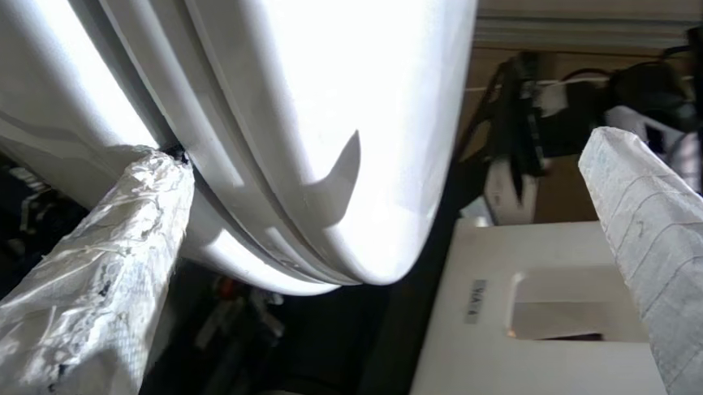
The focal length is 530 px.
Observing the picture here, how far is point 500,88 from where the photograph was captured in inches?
24.28

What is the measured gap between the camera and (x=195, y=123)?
122 millimetres

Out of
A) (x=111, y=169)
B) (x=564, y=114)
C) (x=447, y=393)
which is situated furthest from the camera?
(x=564, y=114)

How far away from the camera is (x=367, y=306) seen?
0.428 m

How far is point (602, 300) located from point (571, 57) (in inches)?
39.62

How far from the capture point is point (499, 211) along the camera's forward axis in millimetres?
534

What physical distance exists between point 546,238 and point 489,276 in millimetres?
58

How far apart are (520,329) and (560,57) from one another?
1.062 m

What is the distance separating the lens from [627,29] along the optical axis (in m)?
1.225

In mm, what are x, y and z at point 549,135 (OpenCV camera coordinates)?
(230, -73, 624)

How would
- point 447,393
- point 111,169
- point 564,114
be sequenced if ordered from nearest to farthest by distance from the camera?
point 111,169 → point 447,393 → point 564,114

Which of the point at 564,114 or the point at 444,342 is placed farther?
the point at 564,114

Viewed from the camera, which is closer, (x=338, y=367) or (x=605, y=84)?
(x=338, y=367)

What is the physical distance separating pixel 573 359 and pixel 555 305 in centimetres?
7.8

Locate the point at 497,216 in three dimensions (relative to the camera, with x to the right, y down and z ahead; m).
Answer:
(0.142, 0.019, 0.527)

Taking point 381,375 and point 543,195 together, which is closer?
point 381,375

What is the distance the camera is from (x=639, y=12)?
4.047 feet

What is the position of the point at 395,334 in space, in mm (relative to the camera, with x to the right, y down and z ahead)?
(30, 95, 372)

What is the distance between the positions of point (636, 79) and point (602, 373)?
0.403m

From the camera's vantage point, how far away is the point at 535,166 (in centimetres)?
64.0

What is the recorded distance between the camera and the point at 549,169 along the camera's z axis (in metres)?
0.665

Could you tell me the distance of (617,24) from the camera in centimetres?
123.6

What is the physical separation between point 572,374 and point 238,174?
0.262 m
